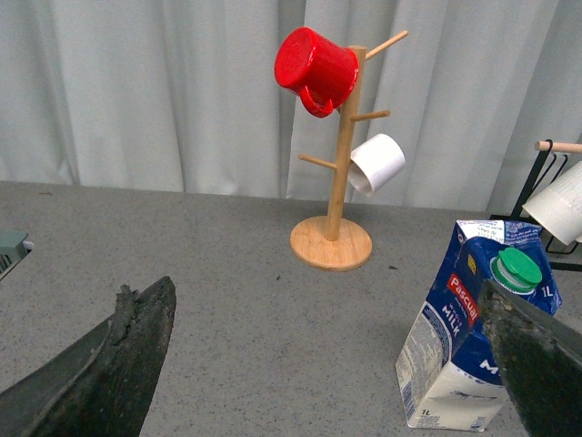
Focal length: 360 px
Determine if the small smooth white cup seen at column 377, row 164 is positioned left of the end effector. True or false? False
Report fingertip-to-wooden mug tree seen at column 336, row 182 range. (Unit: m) 0.421
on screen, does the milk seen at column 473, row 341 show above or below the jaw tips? Below
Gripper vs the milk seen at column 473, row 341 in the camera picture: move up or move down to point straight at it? down
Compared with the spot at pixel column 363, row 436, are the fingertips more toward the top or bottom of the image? Top
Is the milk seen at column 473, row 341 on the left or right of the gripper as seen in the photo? right
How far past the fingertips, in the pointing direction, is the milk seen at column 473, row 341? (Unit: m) 0.107
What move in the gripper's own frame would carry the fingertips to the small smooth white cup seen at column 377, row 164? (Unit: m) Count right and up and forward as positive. [0.110, -0.111, 0.390]
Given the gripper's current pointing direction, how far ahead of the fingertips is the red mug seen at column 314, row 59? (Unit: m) 0.325
